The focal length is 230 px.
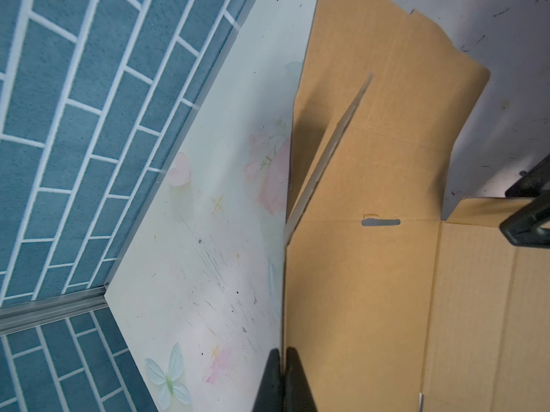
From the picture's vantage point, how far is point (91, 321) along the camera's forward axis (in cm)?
47.2

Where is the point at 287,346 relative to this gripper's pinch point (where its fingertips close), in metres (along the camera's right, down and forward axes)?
(0.002, 0.003, 0.008)

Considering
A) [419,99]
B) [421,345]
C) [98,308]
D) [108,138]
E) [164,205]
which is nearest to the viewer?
[419,99]

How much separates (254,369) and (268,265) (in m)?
0.128

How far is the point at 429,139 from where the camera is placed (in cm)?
16.5

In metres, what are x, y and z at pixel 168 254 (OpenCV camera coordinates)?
(-0.174, 0.076, 0.383)

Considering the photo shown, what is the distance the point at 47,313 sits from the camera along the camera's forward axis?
0.433m

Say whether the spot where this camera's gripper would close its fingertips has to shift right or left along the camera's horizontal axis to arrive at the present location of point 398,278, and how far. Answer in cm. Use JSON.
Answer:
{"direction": "right", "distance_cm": 8.8}

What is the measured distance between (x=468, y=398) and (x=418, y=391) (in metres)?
0.035

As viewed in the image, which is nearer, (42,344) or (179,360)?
(179,360)

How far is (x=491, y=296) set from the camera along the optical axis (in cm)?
16.0

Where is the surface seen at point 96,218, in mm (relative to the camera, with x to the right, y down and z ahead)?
(-302, 21, 401)

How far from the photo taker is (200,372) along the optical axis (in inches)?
13.04

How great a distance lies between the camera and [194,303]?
34.4 centimetres

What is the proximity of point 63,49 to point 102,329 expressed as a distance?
1.538ft

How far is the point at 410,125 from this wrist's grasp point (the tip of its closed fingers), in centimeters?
14.7

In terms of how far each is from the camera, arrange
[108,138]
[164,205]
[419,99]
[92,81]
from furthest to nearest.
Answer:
1. [164,205]
2. [108,138]
3. [92,81]
4. [419,99]

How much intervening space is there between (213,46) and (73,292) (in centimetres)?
50.8

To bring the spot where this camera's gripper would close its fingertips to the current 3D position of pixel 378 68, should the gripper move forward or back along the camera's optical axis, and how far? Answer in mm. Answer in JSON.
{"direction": "forward", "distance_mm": 26}

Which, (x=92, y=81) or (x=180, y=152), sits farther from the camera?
(x=180, y=152)

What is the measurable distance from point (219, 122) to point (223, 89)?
4.3 cm

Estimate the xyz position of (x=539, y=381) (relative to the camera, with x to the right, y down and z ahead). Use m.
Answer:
(0.175, 0.108, 0.139)

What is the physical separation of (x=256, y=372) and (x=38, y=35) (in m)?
0.406

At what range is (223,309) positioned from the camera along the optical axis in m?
0.315

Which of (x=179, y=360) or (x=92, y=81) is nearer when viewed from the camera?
(x=92, y=81)

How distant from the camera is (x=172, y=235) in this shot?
1.241 ft

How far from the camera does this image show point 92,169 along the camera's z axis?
13.63 inches
